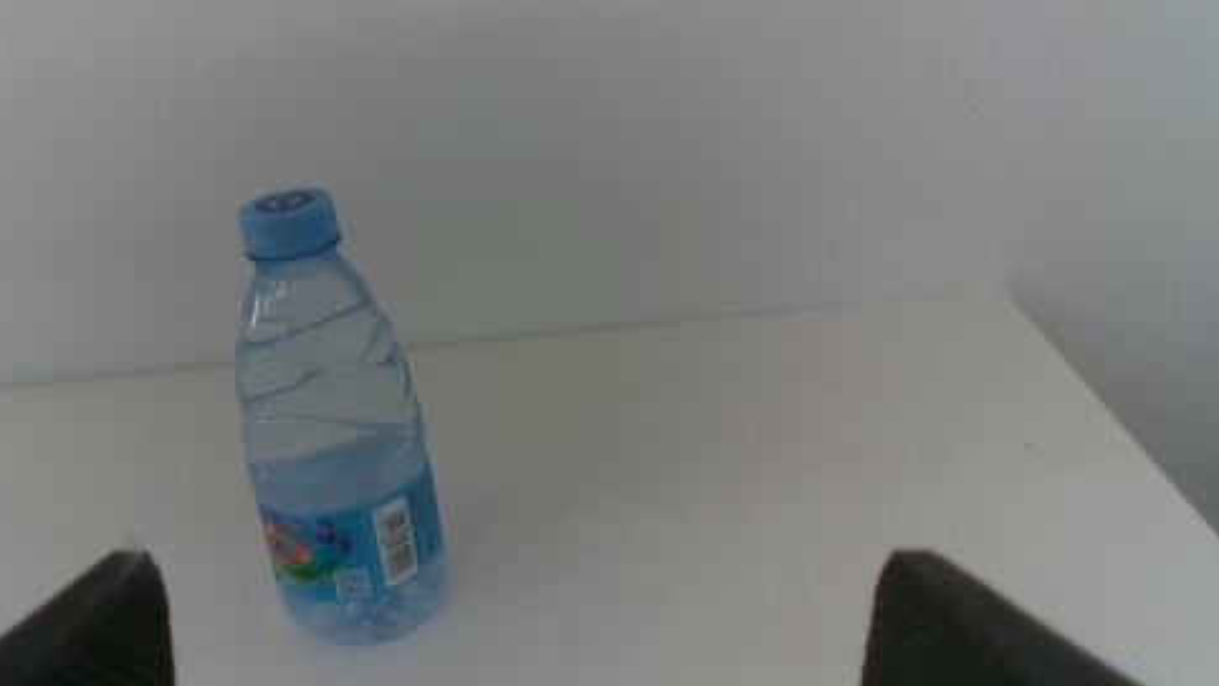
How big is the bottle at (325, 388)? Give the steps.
True size ≈ 16.7 cm
Edge pixels: (290, 190), (370, 641)
Size in the image = √((370 − 290)² + (641 − 190)²) = 458 px
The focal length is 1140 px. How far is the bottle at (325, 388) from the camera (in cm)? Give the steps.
Depth = focal length × true size / size in the image = 1140 × 16.7 / 458 = 41.6 cm
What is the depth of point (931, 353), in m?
0.569
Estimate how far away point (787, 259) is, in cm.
62.5
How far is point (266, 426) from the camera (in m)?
0.389
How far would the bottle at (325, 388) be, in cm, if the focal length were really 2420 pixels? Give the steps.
Depth = focal length × true size / size in the image = 2420 × 16.7 / 458 = 88.2 cm
